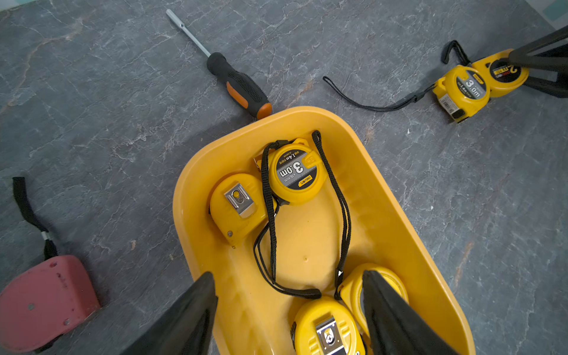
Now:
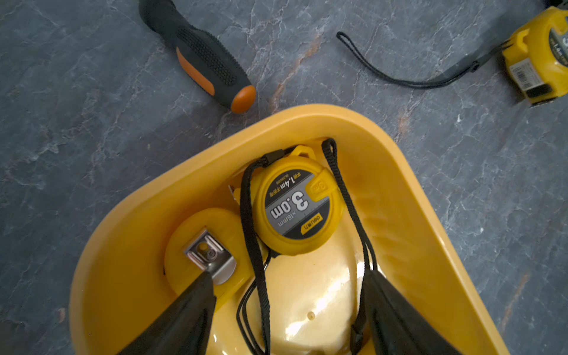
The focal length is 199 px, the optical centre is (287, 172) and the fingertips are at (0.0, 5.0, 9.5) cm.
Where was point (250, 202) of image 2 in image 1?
[267, 165]
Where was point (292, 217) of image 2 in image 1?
[293, 176]
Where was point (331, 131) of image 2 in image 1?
[317, 125]
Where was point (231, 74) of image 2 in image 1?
[258, 95]
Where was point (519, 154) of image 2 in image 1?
[455, 156]
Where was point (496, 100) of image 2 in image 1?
[434, 120]
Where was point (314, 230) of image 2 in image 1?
[306, 185]
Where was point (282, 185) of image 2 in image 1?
[287, 158]
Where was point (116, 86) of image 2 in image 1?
[185, 104]
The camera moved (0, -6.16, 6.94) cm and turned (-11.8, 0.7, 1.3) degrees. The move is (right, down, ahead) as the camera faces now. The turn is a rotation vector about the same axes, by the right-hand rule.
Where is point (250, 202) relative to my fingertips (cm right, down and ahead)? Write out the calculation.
Match in image 1: (267, 165)
Lens distortion: small
With the camera's turn undone = (267, 165) rotated by (11.8, -0.7, -1.3) degrees = (263, 124)
Disparity in y = 124 - 202 = -78 px
Pixels from centre = 124 - 172 = -48 px
Depth = (focal length * move down - pixels from centre * move ahead) / disparity = (199 * (-6.16) - (-48) * 6.94) / (-78) = (-1225.84 - (-333.12)) / (-78) = -892.72 / (-78) = 11.4 cm
Right of the camera = (x - centre x) * depth / focal length = (250 - 287) * 11.4 / 199 = -2.1 cm
Down from the camera = (y - centre y) * depth / focal length = (202 - 172) * 11.4 / 199 = 1.7 cm
From the fingertips = (right, down, depth) - fingertips = (-2.1, 1.7, 11.4) - (0.0, 5.0, 9.5) = (-2.1, -3.3, 1.9) cm
Between the fingers? no
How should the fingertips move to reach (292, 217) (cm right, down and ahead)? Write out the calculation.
Match in image 1: (293, 176)
Lens distortion: small
With the camera's turn undone = (293, 176) rotated by (11.8, -0.7, -1.3) degrees = (290, 134)
Disparity in y = 134 - 217 = -83 px
Pixels from centre = 134 - 172 = -38 px
Depth = (focal length * move down - pixels from centre * move ahead) / disparity = (199 * (-6.16) - (-38) * 6.94) / (-83) = (-1225.84 - (-263.72)) / (-83) = -962.12 / (-83) = 11.6 cm
Right of the camera = (x - centre x) * depth / focal length = (292 - 287) * 11.6 / 199 = 0.3 cm
Down from the camera = (y - centre y) * depth / focal length = (217 - 172) * 11.6 / 199 = 2.6 cm
From the fingertips = (right, down, depth) - fingertips = (0.3, 2.6, 11.6) - (0.0, 5.0, 9.5) = (0.3, -2.4, 2.1) cm
Between the fingers? no
